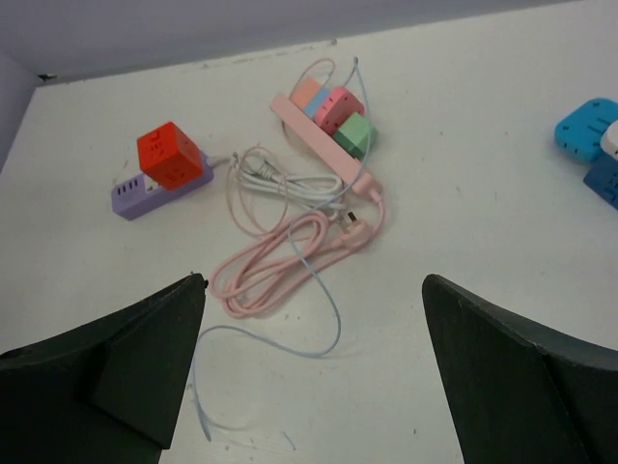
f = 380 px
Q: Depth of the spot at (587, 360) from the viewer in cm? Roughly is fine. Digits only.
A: 7
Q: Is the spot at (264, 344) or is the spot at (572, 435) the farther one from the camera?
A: spot at (264, 344)
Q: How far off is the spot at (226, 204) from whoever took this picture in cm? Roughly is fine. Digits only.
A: 54
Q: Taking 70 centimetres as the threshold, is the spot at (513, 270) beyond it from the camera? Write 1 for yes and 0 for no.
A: 0
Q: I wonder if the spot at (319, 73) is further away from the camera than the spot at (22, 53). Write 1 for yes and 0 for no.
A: 0
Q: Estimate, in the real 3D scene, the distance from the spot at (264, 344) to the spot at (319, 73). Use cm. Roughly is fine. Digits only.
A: 40
